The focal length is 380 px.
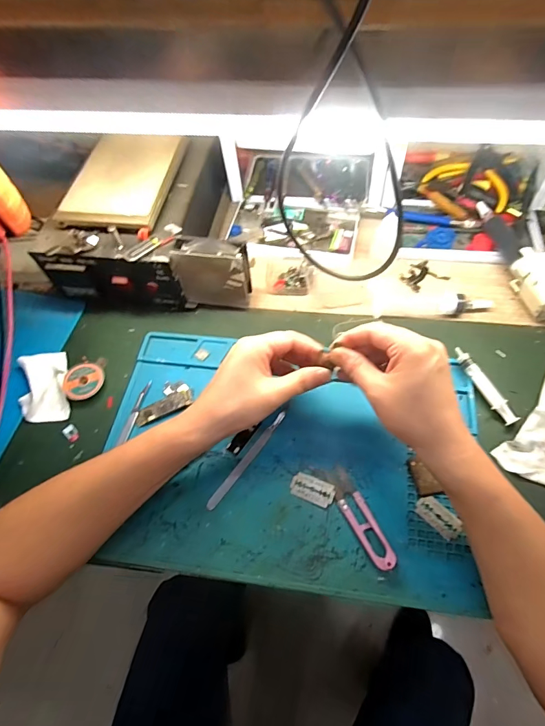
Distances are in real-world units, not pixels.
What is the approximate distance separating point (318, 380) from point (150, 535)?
21.0 cm

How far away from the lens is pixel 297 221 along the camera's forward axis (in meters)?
0.560

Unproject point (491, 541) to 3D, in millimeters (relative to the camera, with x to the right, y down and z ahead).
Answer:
(163, 133, 277)

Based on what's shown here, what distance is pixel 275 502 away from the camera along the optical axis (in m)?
0.363

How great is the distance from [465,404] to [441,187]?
326mm

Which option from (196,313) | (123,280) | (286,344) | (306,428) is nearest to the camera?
(286,344)

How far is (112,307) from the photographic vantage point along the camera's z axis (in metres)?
0.490

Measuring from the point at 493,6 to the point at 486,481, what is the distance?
0.306 m

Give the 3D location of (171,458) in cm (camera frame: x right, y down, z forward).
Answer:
(-8.5, 8.1, 32.6)

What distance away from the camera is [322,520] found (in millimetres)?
351

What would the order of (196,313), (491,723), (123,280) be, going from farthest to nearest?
(491,723)
(196,313)
(123,280)

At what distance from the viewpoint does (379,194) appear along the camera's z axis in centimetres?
54.1

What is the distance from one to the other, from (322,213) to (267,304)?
18.4 centimetres

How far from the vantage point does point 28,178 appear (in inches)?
21.15

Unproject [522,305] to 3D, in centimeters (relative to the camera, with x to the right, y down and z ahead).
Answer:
(30.3, -6.9, 45.8)

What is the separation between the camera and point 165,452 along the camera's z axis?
32.0 cm

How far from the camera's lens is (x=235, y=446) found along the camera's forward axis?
393mm

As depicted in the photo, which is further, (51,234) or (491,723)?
(491,723)

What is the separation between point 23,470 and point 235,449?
22.3cm

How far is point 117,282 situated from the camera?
17.84 inches

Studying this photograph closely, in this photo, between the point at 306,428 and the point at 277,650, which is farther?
the point at 277,650

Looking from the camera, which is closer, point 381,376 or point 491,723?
point 381,376

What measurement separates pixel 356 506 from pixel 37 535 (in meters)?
0.266
